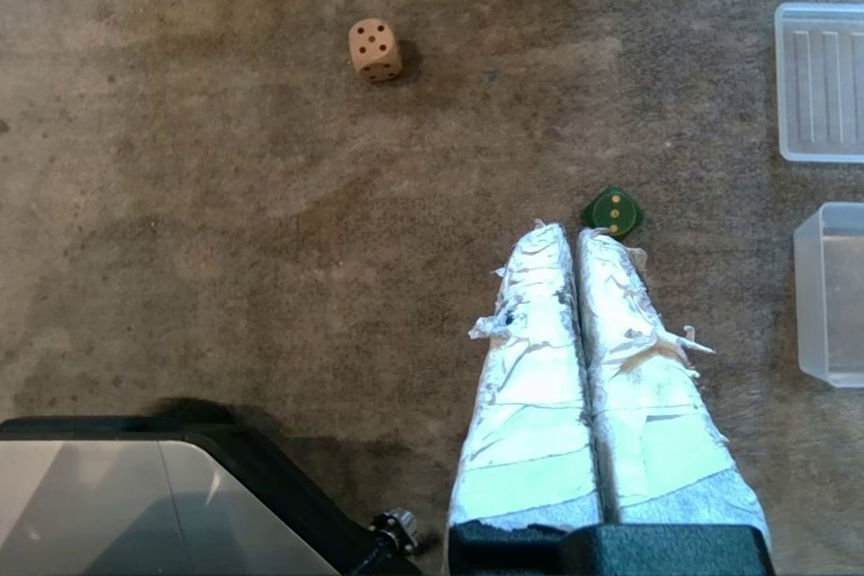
The physical width of the beige die seen at [376, 49] comes out to 2.1 in.
The dark green die seen at [614, 213] sits 23.8 in from the camera.
Measured from the camera, the beige die seen at [376, 49] is 24.7 in away.
